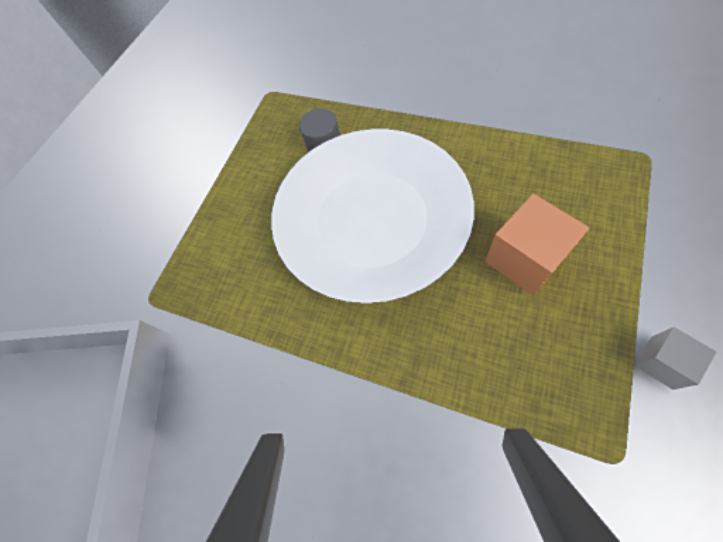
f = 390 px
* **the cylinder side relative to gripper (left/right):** Left.
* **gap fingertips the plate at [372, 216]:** 0.278m.
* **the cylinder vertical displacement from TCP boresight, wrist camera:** 0.062m up.
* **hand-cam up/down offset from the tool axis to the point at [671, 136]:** 0.056m up.
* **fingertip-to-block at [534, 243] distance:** 0.229m.
